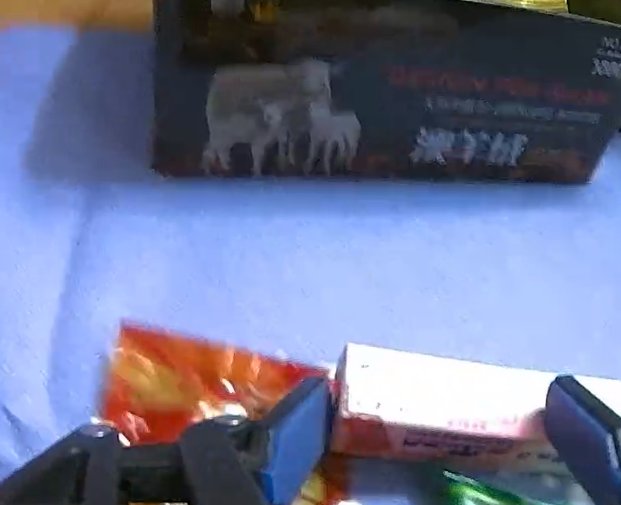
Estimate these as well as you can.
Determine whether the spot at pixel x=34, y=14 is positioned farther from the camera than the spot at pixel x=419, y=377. Yes.
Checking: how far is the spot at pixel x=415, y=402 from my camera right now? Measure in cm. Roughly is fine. 14
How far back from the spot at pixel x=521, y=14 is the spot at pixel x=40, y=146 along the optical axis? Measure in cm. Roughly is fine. 3
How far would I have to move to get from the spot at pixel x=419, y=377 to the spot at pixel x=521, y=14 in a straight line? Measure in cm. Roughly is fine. 14
